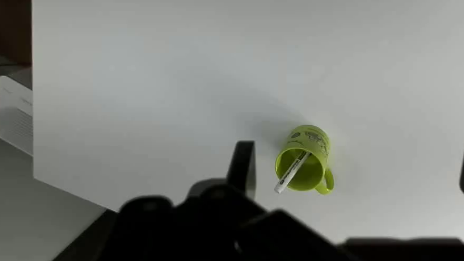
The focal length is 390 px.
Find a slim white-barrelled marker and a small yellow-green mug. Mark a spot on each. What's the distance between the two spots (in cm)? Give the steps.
Slim white-barrelled marker: pixel (288, 177), depth ≈ 65.8 cm
Small yellow-green mug: pixel (309, 138), depth ≈ 67.2 cm
Offset in the image plane ≈ 7.4 cm
Depth offset = 67.2 - 65.8 = 1.4 cm
Total distance = sqrt(offset in the image plane^2 + depth offset^2) = sqrt(7.4^2 + 1.4^2) = 7.5 cm
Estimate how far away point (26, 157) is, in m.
1.37
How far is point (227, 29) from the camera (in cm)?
68.5
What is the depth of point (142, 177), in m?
0.86
